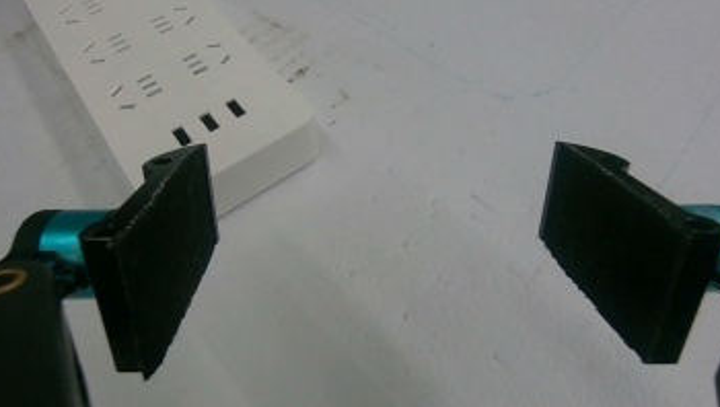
Estimate depth: the power strip at (163, 62).
~22.5 centimeters
Estimate depth: the point at (7, 52).
~27.4 centimeters
Estimate depth: the point at (66, 97).
~25.3 centimeters
Estimate depth: the point at (716, 157).
~23.3 centimeters
Estimate depth: the point at (665, 356).
~8.1 centimeters
Estimate depth: the point at (622, 268).
~8.7 centimeters
Tell me the distance from the viewpoint to the point at (554, 270).
~19.9 centimeters
what depth is the point at (692, 134) at
~24.1 centimeters
